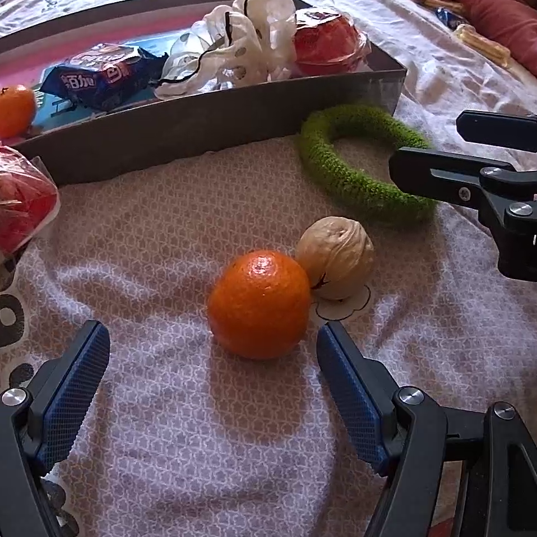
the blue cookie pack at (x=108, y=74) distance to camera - 18.2 cm.
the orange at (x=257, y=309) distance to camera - 10.7 cm.
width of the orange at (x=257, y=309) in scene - 3.4 cm.
